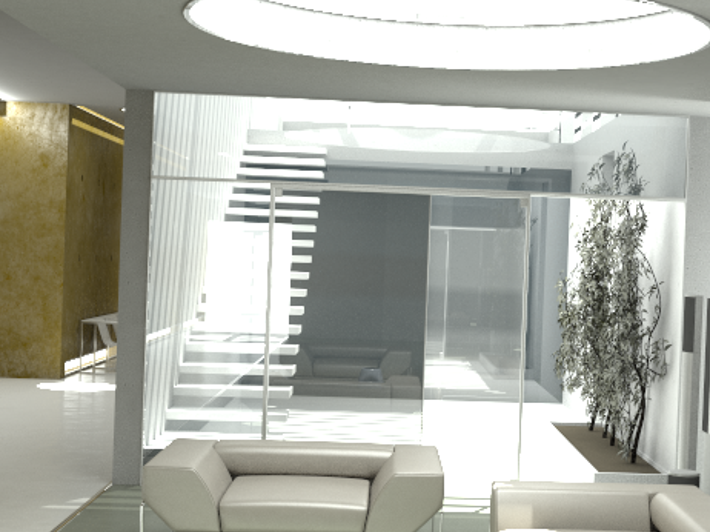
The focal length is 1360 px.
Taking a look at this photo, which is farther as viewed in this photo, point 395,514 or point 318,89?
point 318,89

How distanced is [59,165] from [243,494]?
10.5 metres

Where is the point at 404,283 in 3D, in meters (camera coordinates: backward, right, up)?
(-9.41, 0.35, -0.12)

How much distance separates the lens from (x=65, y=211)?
16684mm

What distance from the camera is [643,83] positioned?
25.8 ft

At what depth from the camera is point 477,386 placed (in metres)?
9.41

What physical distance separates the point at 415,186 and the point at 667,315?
2.15 meters

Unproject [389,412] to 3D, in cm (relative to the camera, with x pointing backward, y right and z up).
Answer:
(-943, 24, -101)

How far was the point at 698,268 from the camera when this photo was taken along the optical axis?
9.41 meters

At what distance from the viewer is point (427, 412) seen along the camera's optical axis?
9416 mm

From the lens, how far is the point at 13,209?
54.8ft

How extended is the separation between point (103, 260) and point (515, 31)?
12333mm

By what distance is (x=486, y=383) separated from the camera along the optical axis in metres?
9.40

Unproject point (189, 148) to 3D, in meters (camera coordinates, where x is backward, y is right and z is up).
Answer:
(-9.48, -1.12, 0.80)

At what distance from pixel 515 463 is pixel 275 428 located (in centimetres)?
167

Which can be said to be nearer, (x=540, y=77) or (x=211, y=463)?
(x=211, y=463)

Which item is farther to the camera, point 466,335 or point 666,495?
point 466,335

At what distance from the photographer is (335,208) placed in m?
9.42

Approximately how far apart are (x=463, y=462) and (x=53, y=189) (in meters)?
8.76

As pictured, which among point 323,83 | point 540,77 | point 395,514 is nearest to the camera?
point 395,514

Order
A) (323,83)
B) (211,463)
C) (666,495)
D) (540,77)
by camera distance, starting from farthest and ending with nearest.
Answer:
(323,83), (540,77), (211,463), (666,495)

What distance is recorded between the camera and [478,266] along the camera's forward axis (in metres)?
9.40

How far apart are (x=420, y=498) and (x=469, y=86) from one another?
113 inches
